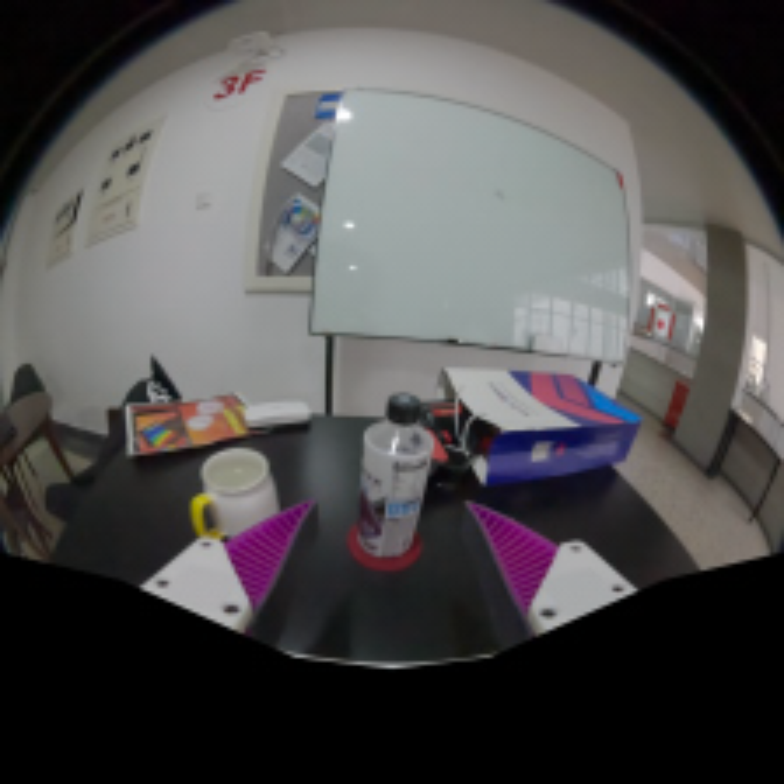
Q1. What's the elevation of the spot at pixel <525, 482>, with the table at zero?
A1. 0.0 cm

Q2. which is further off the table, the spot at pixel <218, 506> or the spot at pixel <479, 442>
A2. the spot at pixel <218, 506>

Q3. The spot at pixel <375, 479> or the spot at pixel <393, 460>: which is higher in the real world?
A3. the spot at pixel <393, 460>

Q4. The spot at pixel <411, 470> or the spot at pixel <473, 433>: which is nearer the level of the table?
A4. the spot at pixel <473, 433>

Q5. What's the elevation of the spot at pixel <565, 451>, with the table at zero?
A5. 4.9 cm

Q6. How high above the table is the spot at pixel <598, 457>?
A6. 2.9 cm

